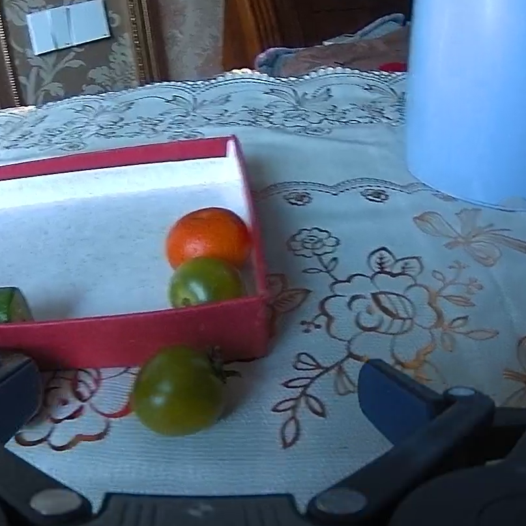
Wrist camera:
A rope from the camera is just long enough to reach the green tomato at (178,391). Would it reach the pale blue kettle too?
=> no
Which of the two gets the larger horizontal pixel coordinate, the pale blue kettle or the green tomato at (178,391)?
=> the pale blue kettle
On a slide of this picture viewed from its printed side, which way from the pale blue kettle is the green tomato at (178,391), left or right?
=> left
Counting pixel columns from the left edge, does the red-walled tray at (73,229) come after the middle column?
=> no
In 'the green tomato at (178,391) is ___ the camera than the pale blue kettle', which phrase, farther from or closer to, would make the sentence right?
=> closer to
